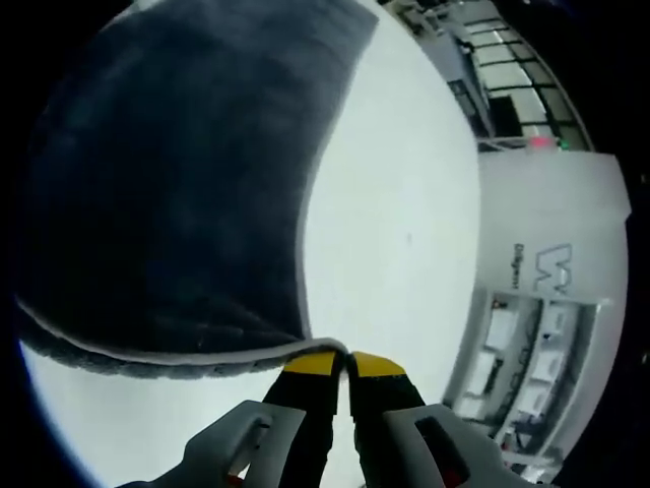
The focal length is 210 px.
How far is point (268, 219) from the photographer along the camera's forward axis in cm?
18.2

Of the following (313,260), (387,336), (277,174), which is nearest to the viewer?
(277,174)

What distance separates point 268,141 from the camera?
0.17 m

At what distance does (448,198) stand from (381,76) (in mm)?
324

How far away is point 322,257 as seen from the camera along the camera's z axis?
0.22 m

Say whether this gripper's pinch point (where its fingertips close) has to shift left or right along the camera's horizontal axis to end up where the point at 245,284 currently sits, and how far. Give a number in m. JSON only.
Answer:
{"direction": "left", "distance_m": 0.091}

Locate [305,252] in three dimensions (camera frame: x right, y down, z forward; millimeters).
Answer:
(-34, -2, 209)

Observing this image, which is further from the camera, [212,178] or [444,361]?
[444,361]

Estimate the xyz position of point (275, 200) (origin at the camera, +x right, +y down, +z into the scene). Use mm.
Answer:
(-58, -49, 185)

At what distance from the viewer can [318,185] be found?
214 mm

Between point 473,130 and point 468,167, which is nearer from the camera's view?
point 468,167

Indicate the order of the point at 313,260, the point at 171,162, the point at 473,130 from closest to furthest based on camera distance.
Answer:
the point at 171,162 < the point at 313,260 < the point at 473,130

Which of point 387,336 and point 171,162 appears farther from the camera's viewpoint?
point 387,336

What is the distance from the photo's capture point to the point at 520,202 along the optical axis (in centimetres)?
176.2

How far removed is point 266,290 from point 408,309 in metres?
0.26

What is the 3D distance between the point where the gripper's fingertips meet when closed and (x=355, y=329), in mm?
145

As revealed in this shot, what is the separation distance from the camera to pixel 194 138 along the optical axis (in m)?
0.13

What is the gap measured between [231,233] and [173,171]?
0.07 m

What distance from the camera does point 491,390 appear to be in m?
1.58

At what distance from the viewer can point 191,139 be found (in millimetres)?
127

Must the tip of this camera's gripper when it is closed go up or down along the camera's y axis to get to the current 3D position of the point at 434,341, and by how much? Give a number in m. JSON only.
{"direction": "down", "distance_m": 0.161}

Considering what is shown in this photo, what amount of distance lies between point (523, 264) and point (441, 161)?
2184 mm

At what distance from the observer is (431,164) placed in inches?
15.64

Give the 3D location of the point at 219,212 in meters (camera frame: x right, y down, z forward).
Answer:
(-0.096, -0.033, 0.152)

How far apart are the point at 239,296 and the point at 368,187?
19.9cm

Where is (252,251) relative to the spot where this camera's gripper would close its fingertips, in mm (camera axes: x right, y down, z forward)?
(-86, -58, 46)

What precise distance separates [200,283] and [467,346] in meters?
2.55
